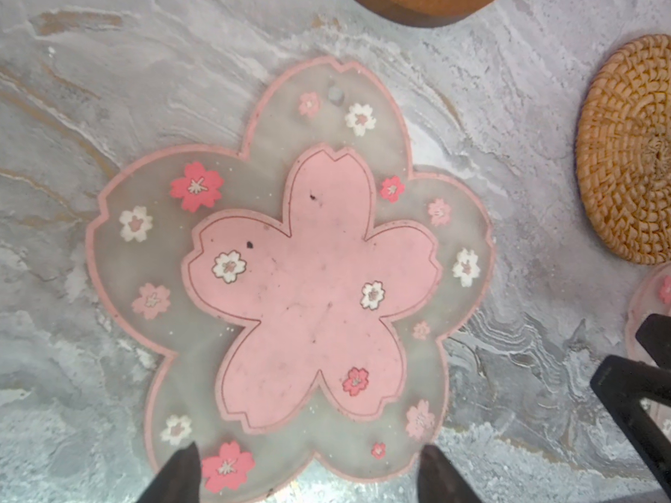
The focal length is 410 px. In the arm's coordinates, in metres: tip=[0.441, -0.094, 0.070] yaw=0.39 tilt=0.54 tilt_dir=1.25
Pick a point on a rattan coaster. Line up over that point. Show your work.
Rattan coaster: at (652, 129)
Going straight down, the gripper lands at: (256, 378)
Offset right in the picture: about 0.203 m
Offset up in the picture: about 0.093 m
Picture right, in the arm's axes = (cos(yaw), sin(yaw)) = (cos(0.39), sin(0.39)) = (0.925, 0.380)
Picture up, in the arm's axes = (-sin(yaw), cos(yaw)) = (-0.380, 0.925)
Move = offset right * picture right + offset up * picture up = 0.203 * (0.925, 0.380) + 0.093 * (-0.380, 0.925) = (0.152, 0.163) m
Goal = tip + move = (0.441, -0.094) + (0.152, 0.163) = (0.593, 0.069) m
Distance to move = sqrt(0.152^2 + 0.163^2) = 0.223 m
Lined up to begin with (within 0.02 m)? 0.223 >= 0.02, so no
